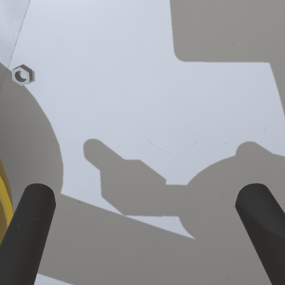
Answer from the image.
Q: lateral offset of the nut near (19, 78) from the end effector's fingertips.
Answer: My estimate is 6.8 cm left.
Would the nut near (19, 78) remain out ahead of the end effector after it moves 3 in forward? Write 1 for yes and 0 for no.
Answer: 0
